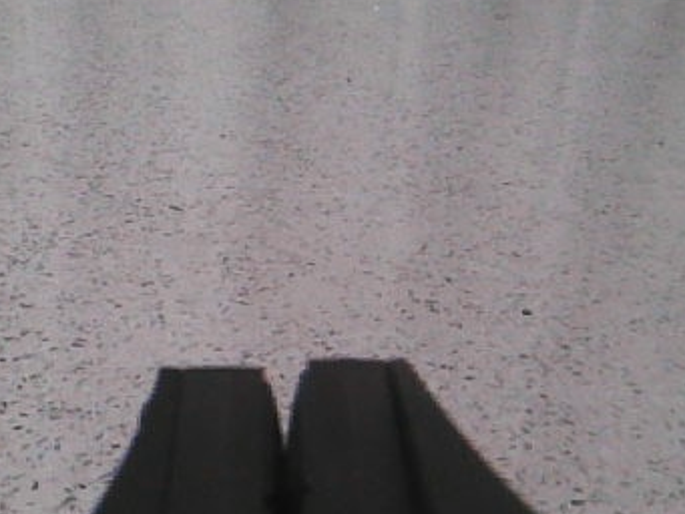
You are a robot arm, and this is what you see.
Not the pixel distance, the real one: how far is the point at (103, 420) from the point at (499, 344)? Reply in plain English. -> Estimated: 0.119 m.
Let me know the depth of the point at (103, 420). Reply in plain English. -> I'd estimate 0.252 m.
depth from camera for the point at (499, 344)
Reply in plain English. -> Roughly 0.303 m from the viewpoint.
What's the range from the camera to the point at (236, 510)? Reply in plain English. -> That's 0.085 m.
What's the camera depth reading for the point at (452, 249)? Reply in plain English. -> Close to 0.350 m.
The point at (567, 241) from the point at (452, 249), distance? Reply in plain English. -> Approximately 0.045 m.
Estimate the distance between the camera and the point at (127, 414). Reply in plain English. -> It's about 0.255 m away.
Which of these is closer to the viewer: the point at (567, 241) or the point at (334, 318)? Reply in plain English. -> Looks like the point at (334, 318).
